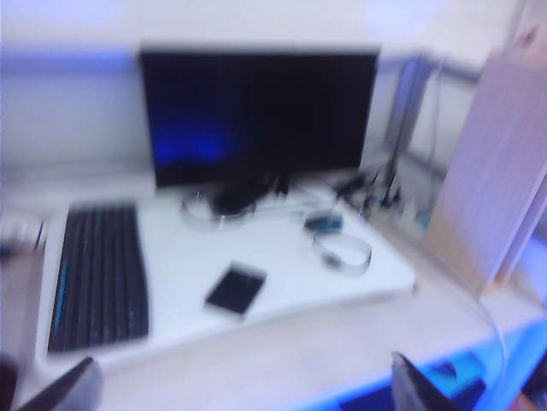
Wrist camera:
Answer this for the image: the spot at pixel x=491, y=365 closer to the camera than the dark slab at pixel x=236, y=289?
no

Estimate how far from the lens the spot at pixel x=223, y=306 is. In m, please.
I'd say 0.707 meters.

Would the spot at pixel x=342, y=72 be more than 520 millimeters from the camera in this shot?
yes

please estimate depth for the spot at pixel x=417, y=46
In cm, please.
Estimated at 111.9 centimeters.

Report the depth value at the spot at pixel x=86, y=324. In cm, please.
Roughly 62.9 centimeters.

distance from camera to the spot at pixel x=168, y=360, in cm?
About 67.7 centimeters from the camera.

